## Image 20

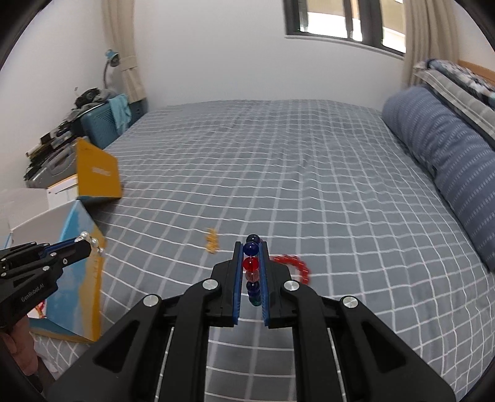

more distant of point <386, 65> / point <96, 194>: Point <386, 65>
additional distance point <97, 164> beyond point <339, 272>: 72 millimeters
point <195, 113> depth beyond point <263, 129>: 174 millimeters
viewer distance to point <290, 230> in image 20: 333 millimeters
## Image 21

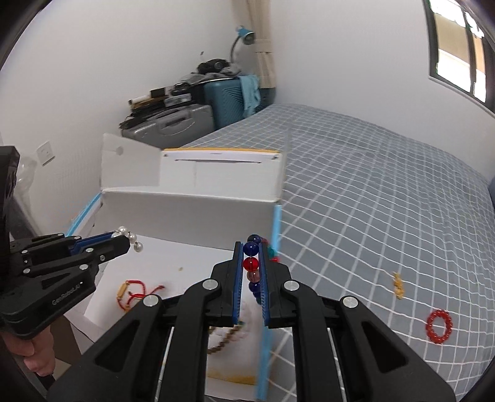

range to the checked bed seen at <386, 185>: 507 millimeters
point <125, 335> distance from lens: 41 millimeters
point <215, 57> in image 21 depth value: 971 millimeters
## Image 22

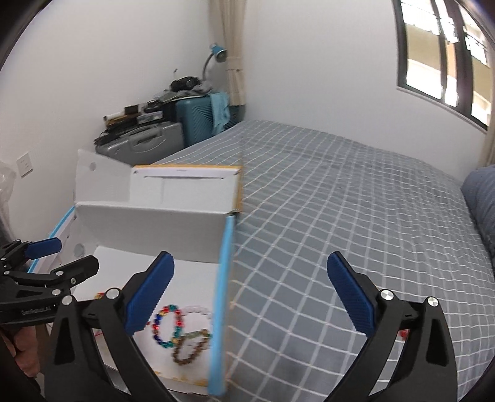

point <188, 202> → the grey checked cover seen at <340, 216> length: 415 millimeters
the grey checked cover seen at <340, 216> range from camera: 483 millimeters
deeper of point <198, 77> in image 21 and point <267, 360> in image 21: Point <198, 77> in image 21
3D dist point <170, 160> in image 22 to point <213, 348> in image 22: 817 millimeters
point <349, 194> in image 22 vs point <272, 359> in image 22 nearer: Point <272, 359> in image 22
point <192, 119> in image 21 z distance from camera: 831 millimeters
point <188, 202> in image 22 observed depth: 493 millimeters
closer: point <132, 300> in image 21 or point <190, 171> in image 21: Point <132, 300> in image 21
